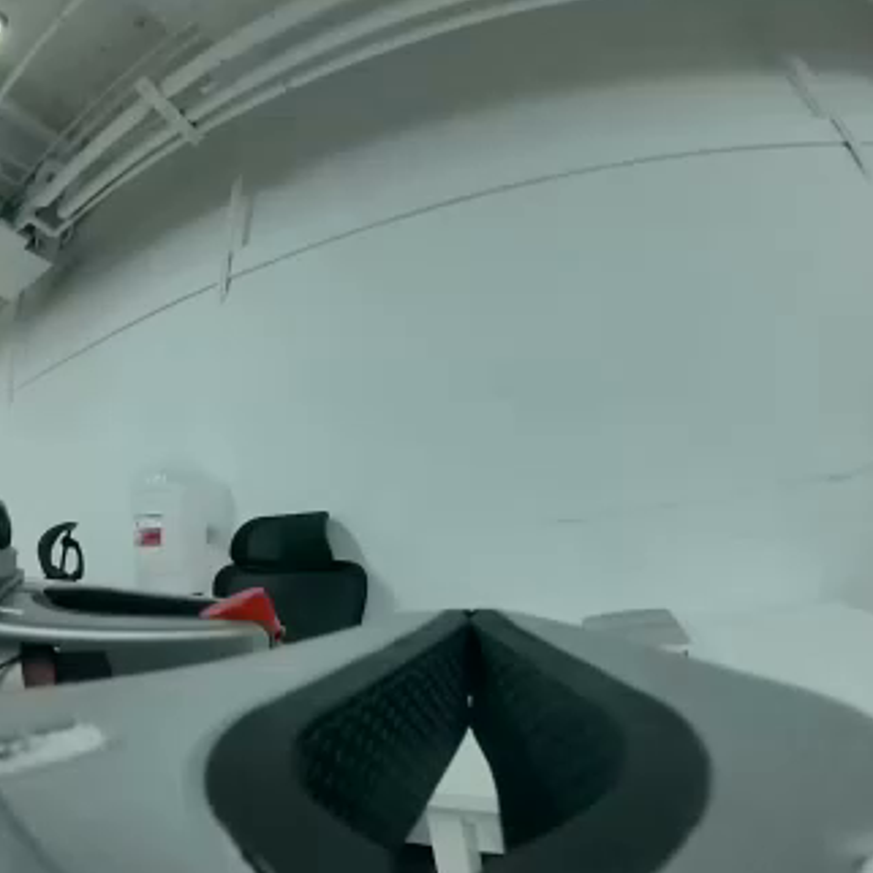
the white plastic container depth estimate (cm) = 107
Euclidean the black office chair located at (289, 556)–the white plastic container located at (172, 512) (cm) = 41
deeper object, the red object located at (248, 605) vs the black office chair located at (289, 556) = black office chair
